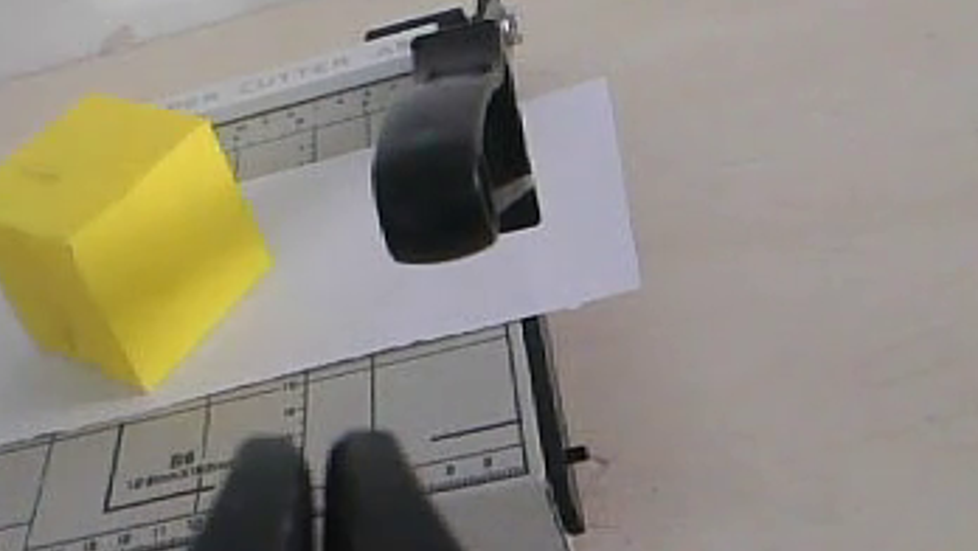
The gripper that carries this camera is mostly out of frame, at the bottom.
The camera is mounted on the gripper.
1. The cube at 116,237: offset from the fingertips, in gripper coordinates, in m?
Left: 0.055 metres, down: 0.086 metres and forward: 0.261 metres
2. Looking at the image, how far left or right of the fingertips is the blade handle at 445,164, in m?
Right: 0.021 metres
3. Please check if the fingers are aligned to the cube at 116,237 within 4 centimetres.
No
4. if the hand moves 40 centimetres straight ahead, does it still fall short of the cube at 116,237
No
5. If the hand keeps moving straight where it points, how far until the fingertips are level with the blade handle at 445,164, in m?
About 0.103 metres
